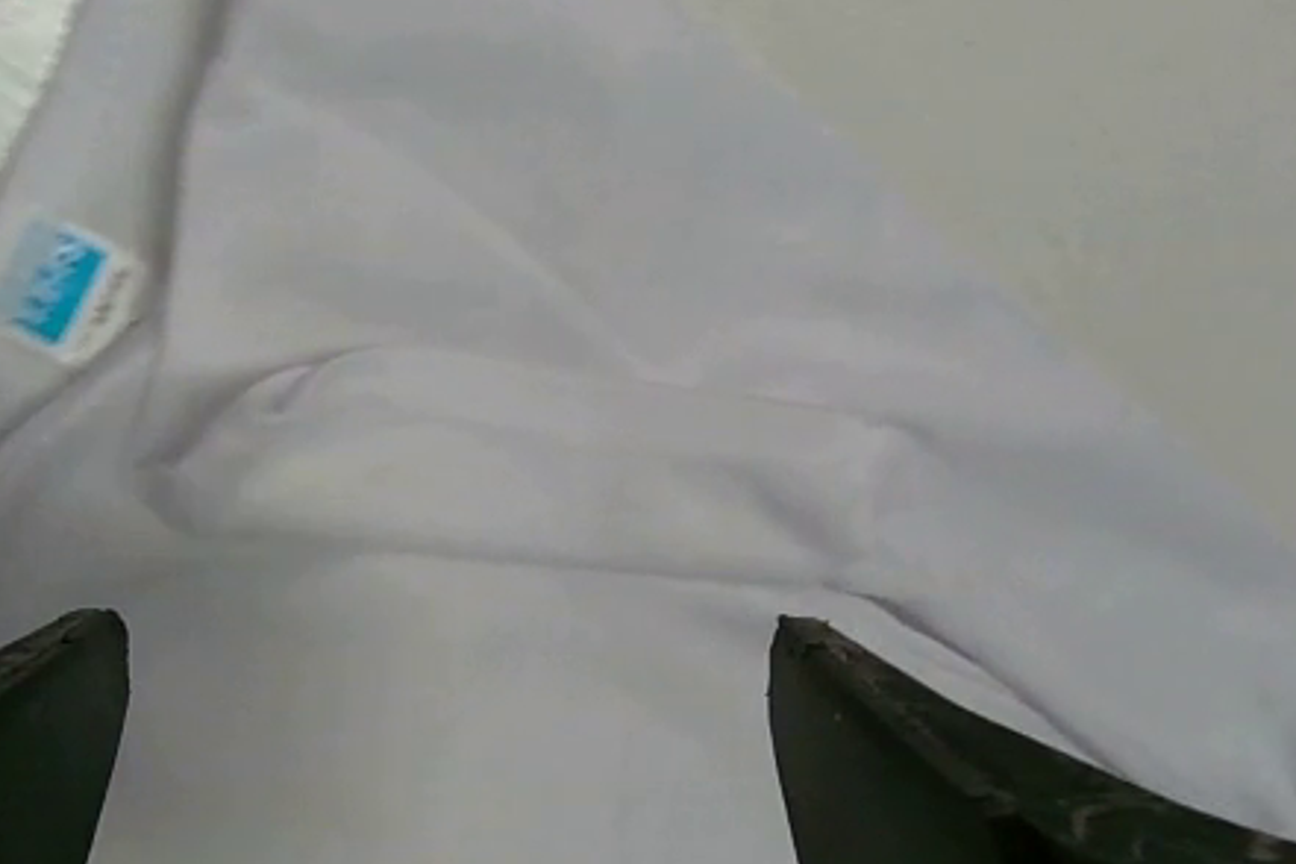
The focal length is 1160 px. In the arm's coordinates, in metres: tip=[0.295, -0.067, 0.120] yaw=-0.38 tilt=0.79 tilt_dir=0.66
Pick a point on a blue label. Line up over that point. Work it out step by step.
Blue label: pixel (57, 265)
Where the gripper would land: (227, 485)
Offset right in the picture: about -0.031 m
Offset up in the picture: about 0.046 m
Picture right, in the arm's axes = (cos(yaw), sin(yaw)) = (cos(-0.38), sin(-0.38)) = (0.929, -0.371)
Picture up, in the arm's axes = (-sin(yaw), cos(yaw)) = (0.371, 0.929)
Move = offset right * picture right + offset up * picture up = -0.031 * (0.929, -0.371) + 0.046 * (0.371, 0.929) = (-0.012, 0.054) m
Target = tip + move = (0.295, -0.067) + (-0.012, 0.054) = (0.283, -0.013) m
Length of the move = sqrt((-0.012)^2 + 0.054^2) = 0.055 m
Lined up already (within 0.02 m)? 0.055 >= 0.02, so no
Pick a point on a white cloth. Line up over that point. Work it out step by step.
White cloth: pixel (542, 368)
Where the gripper would land: (227, 485)
Offset right in the picture: about 0.074 m
Offset up in the picture: about 0.021 m
Picture right, in the arm's axes = (cos(yaw), sin(yaw)) = (cos(-0.38), sin(-0.38)) = (0.929, -0.371)
Picture up, in the arm's axes = (-sin(yaw), cos(yaw)) = (0.371, 0.929)
Move = offset right * picture right + offset up * picture up = 0.074 * (0.929, -0.371) + 0.021 * (0.371, 0.929) = (0.077, -0.008) m
Target = tip + move = (0.295, -0.067) + (0.077, -0.008) = (0.372, -0.075) m
Length of the move = sqrt(0.077^2 + (-0.008)^2) = 0.077 m
Lined up already (within 0.02 m)? 0.077 >= 0.02, so no
